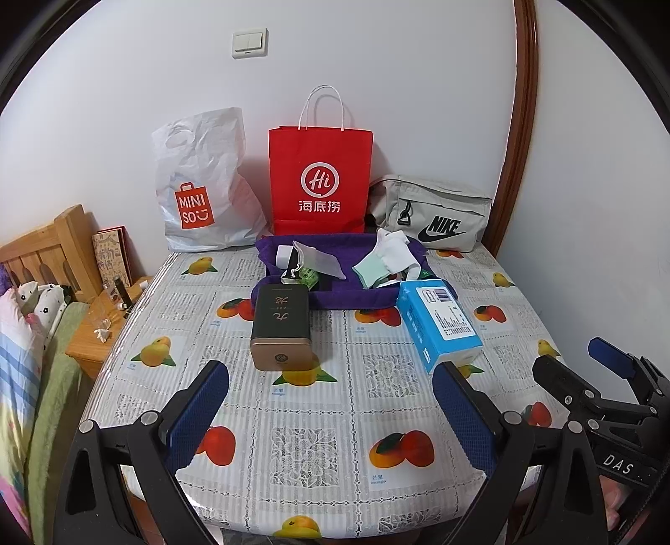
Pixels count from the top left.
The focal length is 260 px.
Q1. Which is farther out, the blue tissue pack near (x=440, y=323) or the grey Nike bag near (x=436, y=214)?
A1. That's the grey Nike bag.

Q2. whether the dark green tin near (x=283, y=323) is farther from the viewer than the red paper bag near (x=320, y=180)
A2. No

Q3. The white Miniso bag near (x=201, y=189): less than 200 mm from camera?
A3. No

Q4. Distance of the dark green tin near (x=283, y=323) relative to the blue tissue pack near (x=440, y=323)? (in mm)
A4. They're about 230 mm apart.

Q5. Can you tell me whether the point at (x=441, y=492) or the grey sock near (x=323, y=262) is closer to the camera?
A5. Pretty sure it's the point at (x=441, y=492).

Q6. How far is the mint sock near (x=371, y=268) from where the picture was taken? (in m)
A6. It's 0.500 m away.

